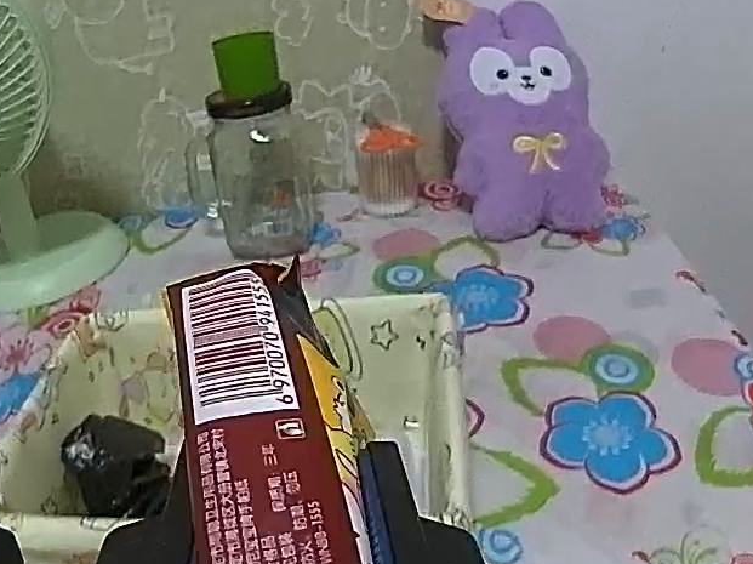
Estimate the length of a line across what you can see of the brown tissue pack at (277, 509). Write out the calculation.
True size ~ 2.0 cm
Opposite edges: (194, 518), (359, 502)
Size in the image = sqrt((359 - 194)**2 + (518 - 502)**2) = 166 px
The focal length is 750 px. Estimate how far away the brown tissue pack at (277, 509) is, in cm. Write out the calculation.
Distance from the camera = focal length * true size / size in the image = 750 * 2.0 / 166 = 9.0 cm
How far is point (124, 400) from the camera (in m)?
0.404
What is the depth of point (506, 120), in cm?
59.1
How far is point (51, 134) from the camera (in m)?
0.747
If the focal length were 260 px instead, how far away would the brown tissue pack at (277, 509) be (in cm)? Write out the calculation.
Distance from the camera = focal length * true size / size in the image = 260 * 2.0 / 166 = 3.1 cm
